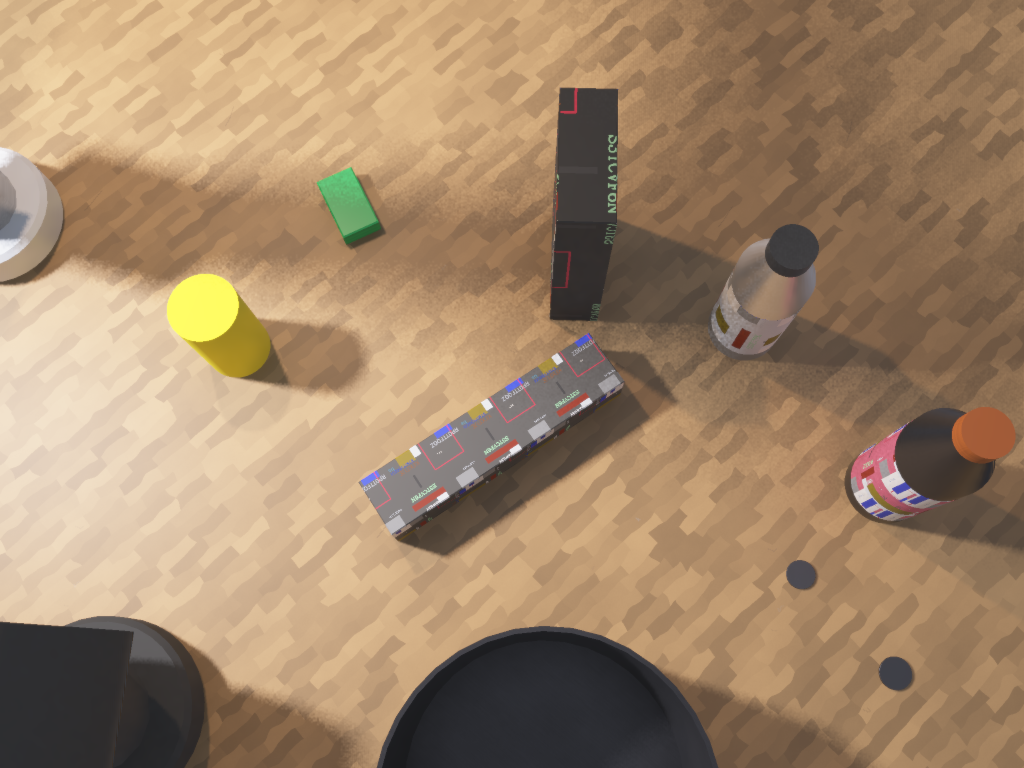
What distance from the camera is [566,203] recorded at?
60.0 cm

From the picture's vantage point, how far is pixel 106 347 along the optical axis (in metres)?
0.77

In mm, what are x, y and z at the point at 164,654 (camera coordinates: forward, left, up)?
(671, 232, -180)

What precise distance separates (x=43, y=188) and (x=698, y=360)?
0.52m

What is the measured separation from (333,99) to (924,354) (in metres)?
0.51

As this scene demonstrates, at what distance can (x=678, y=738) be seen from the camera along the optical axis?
2.190ft

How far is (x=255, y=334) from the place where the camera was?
724 millimetres

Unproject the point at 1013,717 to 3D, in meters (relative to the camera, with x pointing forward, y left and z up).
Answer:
(0.686, -0.342, -0.227)

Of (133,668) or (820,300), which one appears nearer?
(133,668)

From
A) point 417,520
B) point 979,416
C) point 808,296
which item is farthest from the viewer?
point 417,520

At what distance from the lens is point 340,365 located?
0.76 metres

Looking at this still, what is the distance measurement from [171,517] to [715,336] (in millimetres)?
420

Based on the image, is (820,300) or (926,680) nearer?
(926,680)

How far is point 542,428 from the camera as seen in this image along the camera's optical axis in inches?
27.75

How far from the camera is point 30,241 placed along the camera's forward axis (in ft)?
2.48

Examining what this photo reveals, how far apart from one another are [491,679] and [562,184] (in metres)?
0.34

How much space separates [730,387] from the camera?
751 millimetres
